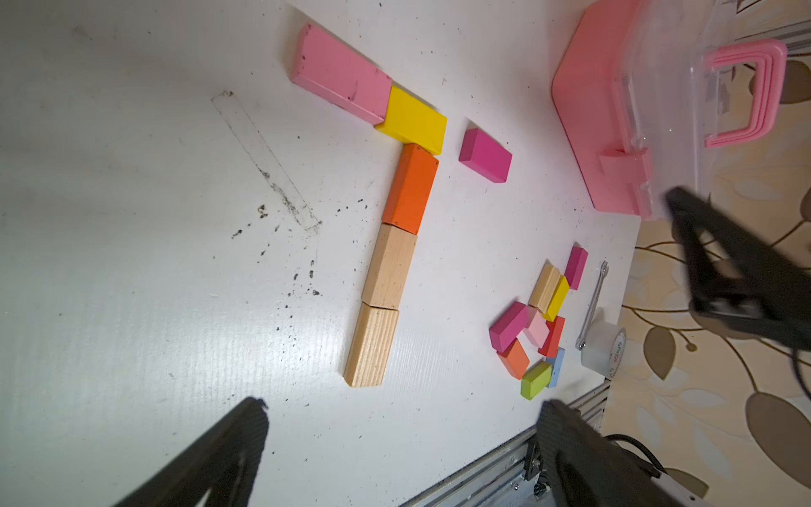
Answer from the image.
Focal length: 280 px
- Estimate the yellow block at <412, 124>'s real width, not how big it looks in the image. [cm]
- Roughly 3.1 centimeters
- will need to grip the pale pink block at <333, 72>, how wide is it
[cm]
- Roughly 3.2 centimeters
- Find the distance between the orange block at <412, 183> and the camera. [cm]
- Roughly 21.8 centimeters
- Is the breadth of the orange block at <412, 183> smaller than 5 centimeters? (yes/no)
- Yes
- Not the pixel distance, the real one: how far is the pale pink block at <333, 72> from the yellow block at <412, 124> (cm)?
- Roughly 6.4 centimeters
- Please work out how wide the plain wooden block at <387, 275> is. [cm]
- Roughly 3.1 centimeters
